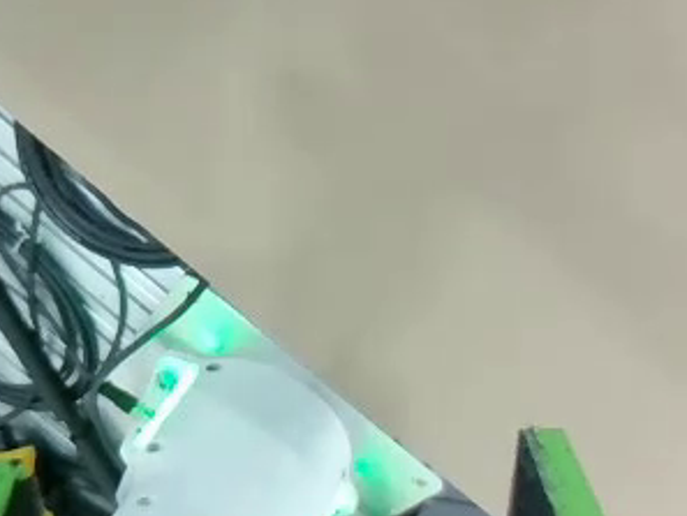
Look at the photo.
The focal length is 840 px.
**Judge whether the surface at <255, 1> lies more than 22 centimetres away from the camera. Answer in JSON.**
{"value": true}

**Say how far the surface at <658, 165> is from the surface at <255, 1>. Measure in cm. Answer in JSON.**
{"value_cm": 15.0}

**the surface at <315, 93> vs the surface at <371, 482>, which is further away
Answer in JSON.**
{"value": "surface at <371, 482>"}

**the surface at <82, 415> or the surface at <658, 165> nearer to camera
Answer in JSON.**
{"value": "surface at <658, 165>"}

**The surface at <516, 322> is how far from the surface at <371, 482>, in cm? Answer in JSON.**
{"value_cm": 32.0}

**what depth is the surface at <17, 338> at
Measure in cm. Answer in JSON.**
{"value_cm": 63.4}

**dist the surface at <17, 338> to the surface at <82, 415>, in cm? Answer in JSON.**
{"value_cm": 9.0}

